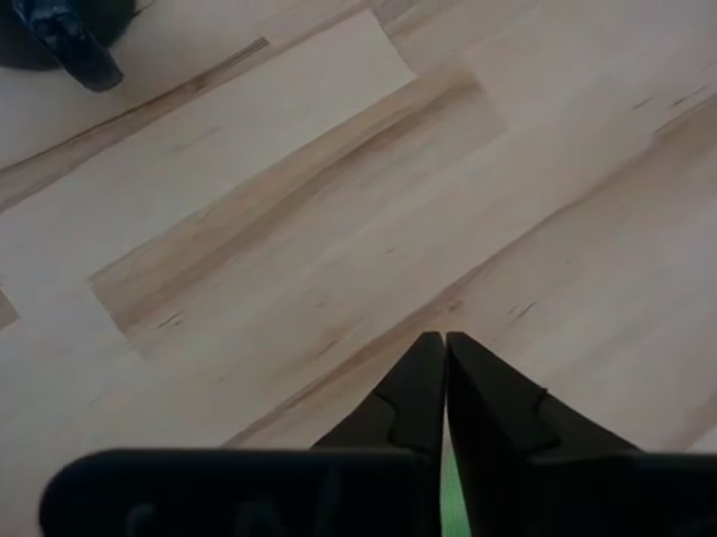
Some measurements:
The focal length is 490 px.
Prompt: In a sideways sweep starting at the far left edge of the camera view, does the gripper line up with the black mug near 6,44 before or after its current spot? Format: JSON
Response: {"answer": "before"}

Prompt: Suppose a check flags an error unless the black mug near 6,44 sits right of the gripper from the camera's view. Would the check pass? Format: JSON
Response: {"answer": "no"}

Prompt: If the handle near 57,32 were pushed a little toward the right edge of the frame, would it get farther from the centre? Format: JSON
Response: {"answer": "no"}

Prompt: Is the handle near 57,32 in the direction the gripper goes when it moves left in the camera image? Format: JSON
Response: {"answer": "yes"}

